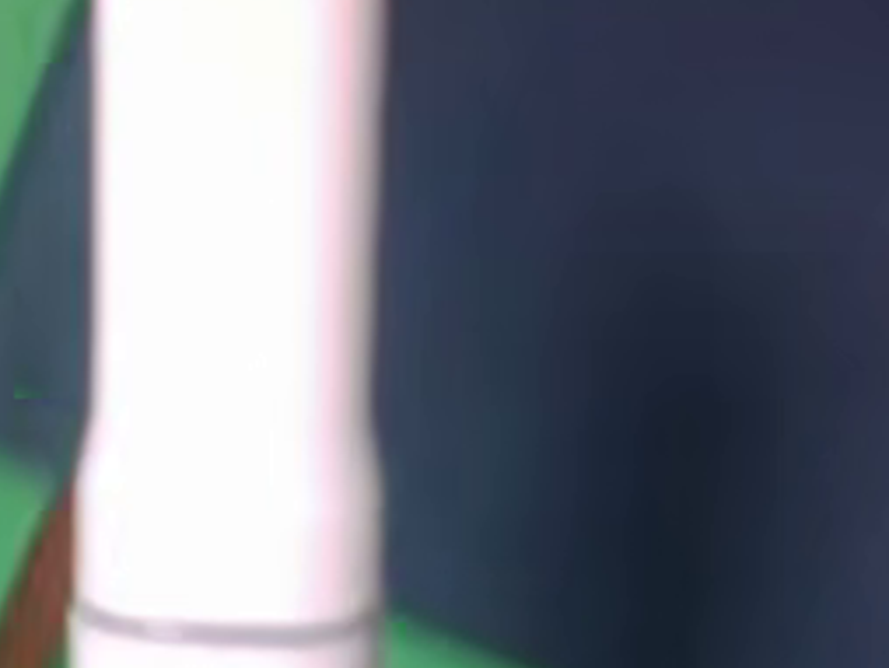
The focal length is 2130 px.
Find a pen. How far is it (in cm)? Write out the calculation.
Pixel: (229, 533)
Opposite edges: (71, 625), (376, 633)
Apparent size = √((376 - 71)² + (633 - 625)²) = 305 px
Physical size ≈ 1.6 cm
Distance from the camera = focal length · physical size / apparent size = 2130 · 1.6 / 305 = 11.2 cm
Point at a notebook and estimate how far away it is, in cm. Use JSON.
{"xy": [757, 148], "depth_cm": 20.8}
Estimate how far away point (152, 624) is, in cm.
11.0
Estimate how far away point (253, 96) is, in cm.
10.4
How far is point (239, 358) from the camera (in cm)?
10.6
